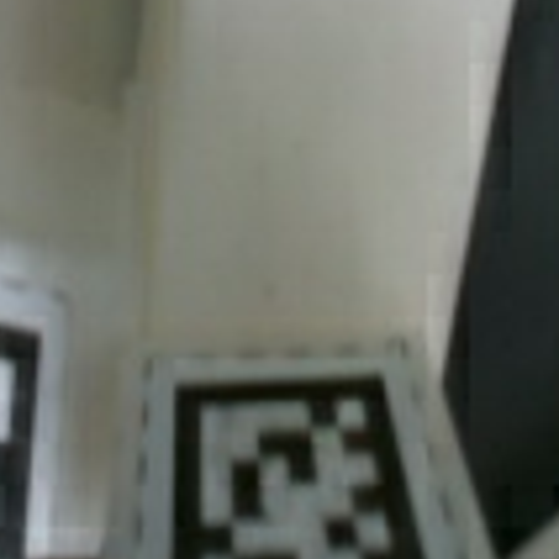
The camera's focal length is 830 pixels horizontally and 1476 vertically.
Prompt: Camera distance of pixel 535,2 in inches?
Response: 7.3

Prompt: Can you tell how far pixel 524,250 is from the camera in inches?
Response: 7.9

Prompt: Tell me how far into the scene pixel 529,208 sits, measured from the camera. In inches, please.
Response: 7.8

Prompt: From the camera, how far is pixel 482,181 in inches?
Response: 7.7

